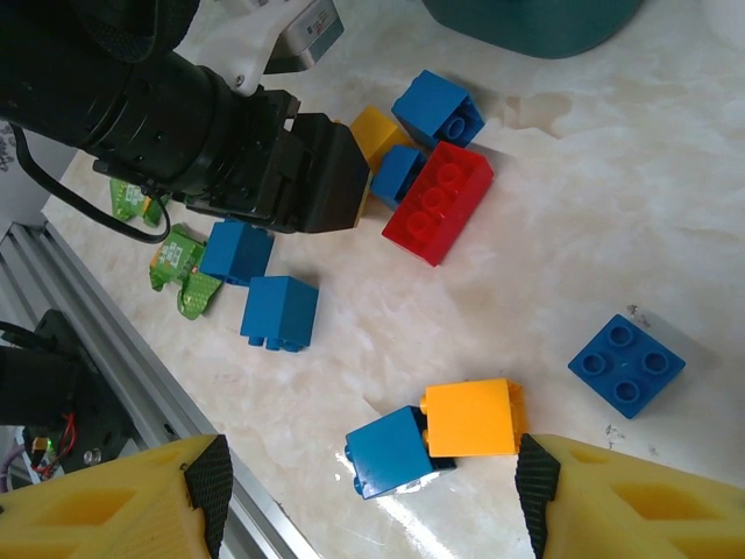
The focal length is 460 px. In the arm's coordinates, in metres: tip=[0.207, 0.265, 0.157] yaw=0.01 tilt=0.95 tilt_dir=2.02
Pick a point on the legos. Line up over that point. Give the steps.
Legos: pixel (279, 312)
Where the gripper would land: (533, 459)
Error right in the picture ≈ -0.129 m
Error up in the picture ≈ 0.083 m
Picture right, in the arm's axes = (cos(yaw), sin(yaw)) = (cos(0.01), sin(0.01)) = (1.000, 0.010)
Picture up, in the arm's axes = (-sin(yaw), cos(yaw)) = (-0.010, 1.000)
Move = error right × picture right + error up × picture up = -0.129 × (1.000, 0.010) + 0.083 × (-0.010, 1.000) = (-0.130, 0.082) m
New position = tip + move = (0.207, 0.265) + (-0.130, 0.082) = (0.077, 0.347) m
Distance to move = √((-0.130)² + 0.082²) = 0.154 m
Lined up to begin with (within 0.02 m)? 0.154 ≥ 0.02, so no
